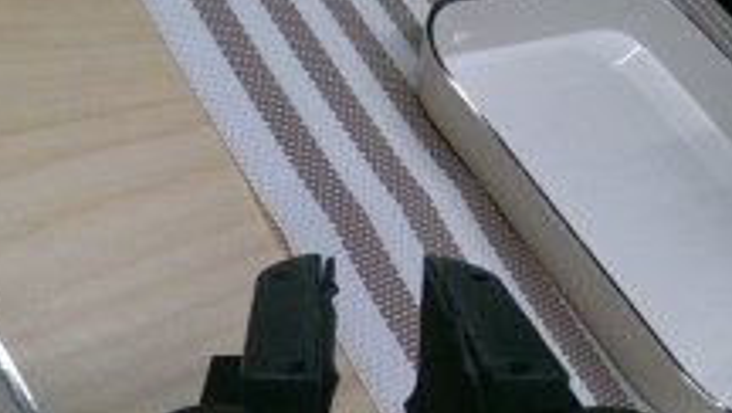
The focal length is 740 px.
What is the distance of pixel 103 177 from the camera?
0.529 feet

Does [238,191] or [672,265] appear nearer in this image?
[238,191]

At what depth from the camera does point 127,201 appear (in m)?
0.161

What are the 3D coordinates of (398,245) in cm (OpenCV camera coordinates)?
(0.8, 1.0, 18.7)

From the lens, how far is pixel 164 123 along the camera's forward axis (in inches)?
7.04

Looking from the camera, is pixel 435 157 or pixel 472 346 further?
pixel 435 157

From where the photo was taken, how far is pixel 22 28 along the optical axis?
176mm

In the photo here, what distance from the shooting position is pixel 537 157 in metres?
0.238

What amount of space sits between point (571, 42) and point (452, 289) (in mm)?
225

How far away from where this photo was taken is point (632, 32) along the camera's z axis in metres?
0.320

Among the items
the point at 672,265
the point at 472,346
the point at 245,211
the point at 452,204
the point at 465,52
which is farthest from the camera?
the point at 465,52

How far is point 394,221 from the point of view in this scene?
192mm

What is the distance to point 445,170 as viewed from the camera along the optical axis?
21.5cm

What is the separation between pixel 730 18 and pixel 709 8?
0.014 meters

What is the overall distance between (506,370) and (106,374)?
0.089 meters

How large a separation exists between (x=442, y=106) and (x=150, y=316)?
11.1cm

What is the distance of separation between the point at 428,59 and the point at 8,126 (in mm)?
119

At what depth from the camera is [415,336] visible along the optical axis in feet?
0.567

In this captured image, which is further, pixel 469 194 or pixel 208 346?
pixel 469 194

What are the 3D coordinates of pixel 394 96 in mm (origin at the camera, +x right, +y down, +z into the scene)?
(8, -32, 226)

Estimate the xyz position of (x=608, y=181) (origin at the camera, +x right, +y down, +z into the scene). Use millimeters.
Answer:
(79, -8, 248)

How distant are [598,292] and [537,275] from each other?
1.7 cm

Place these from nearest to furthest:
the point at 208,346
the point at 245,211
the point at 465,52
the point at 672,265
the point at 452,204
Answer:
the point at 208,346
the point at 245,211
the point at 452,204
the point at 672,265
the point at 465,52
